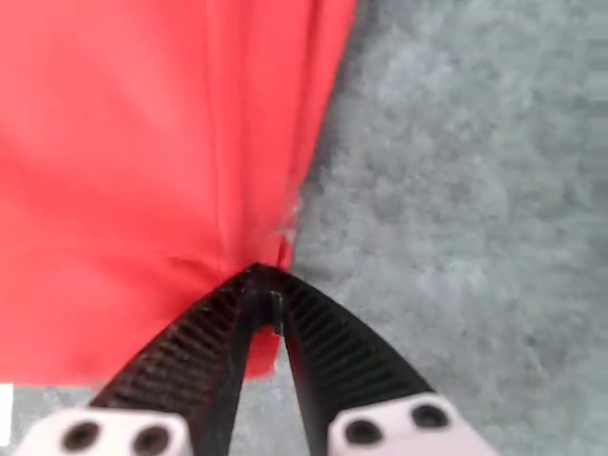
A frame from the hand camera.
depth at the spot at pixel x=357, y=307 (metres) = 0.126
depth at the spot at pixel x=199, y=99 (metres) = 0.099
depth at the spot at pixel x=585, y=64 (metres) = 0.091
depth at the spot at pixel x=308, y=272 (metres) = 0.121
depth at the spot at pixel x=84, y=419 (metres) = 0.076
depth at the spot at pixel x=179, y=103 (metres) = 0.100
